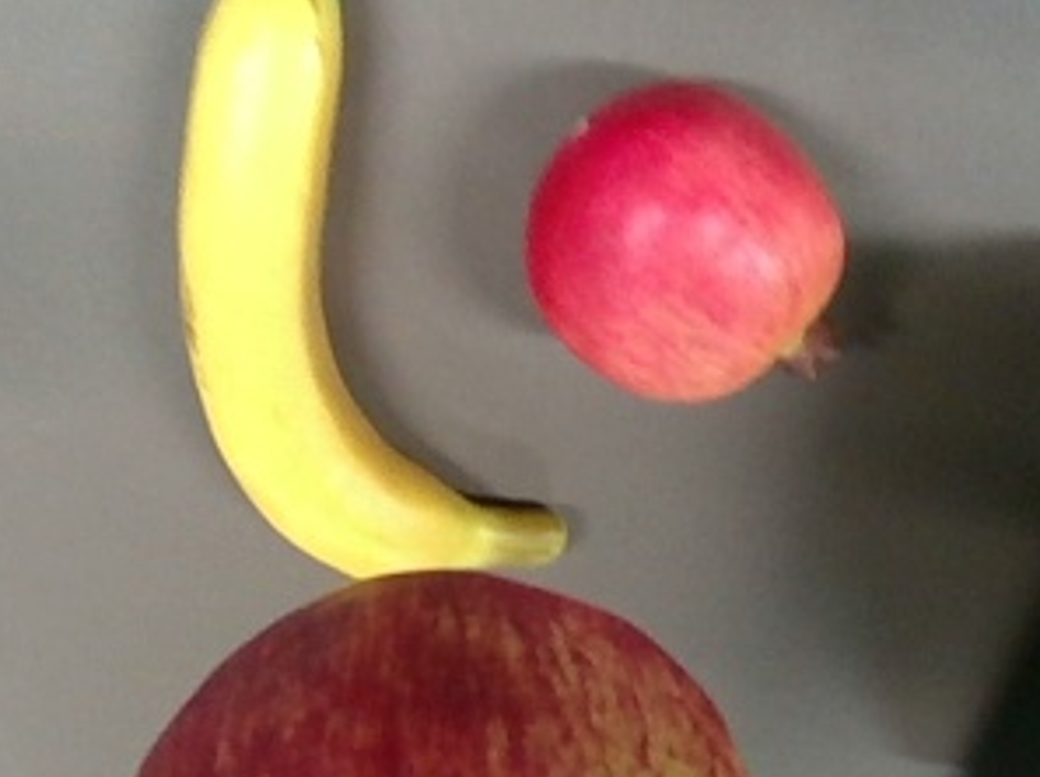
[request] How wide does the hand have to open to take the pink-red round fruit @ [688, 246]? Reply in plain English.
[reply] It measures about 7cm.
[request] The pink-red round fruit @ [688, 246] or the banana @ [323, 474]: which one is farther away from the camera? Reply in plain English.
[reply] I'd go with the banana.
